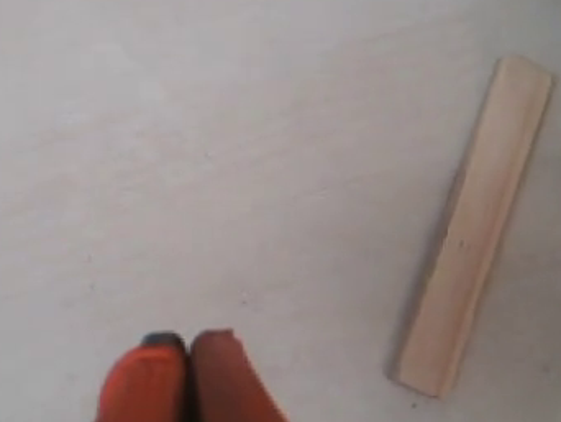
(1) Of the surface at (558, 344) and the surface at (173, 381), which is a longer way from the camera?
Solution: The surface at (558, 344)
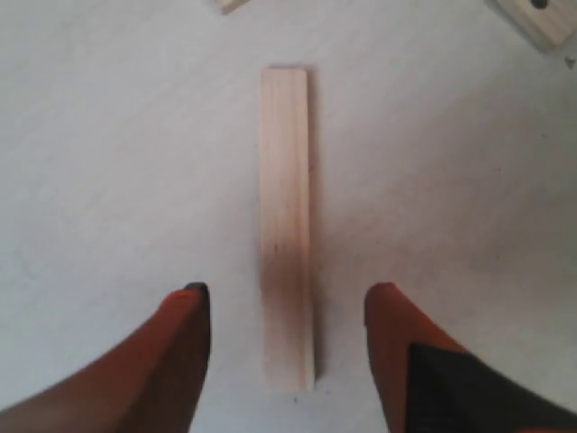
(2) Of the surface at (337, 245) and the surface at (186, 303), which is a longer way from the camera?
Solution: The surface at (337, 245)
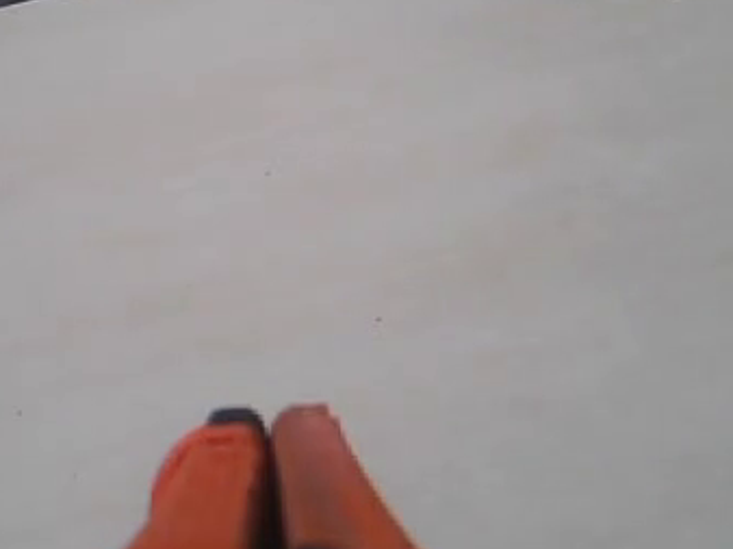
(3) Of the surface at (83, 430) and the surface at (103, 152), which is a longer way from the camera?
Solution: The surface at (103, 152)
